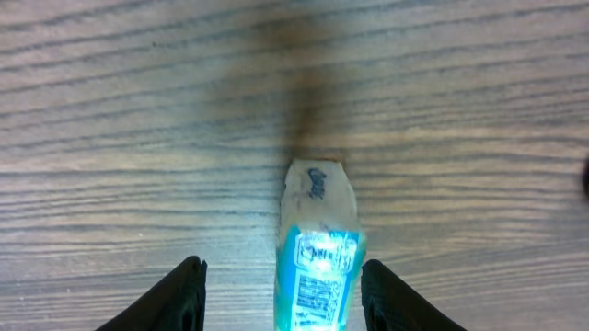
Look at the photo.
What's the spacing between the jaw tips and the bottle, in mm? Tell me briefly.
approx 19 millimeters

